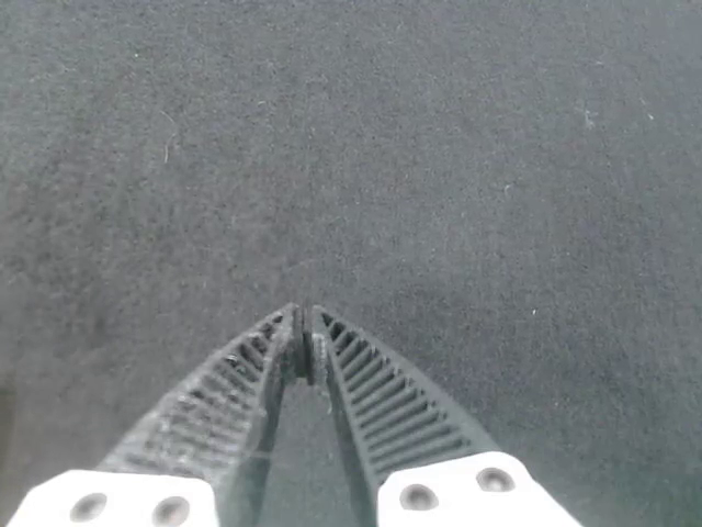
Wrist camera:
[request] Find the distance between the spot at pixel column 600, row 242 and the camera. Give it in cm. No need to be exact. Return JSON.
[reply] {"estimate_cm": 19}
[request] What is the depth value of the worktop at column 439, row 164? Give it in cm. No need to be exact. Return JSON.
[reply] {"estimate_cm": 19}
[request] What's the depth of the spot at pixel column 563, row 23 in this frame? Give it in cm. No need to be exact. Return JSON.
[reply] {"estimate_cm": 22}
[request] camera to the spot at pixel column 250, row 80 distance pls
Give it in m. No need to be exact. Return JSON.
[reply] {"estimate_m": 0.20}
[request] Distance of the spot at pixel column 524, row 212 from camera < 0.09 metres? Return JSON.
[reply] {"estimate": false}
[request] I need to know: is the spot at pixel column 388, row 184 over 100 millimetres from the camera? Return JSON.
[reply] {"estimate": true}
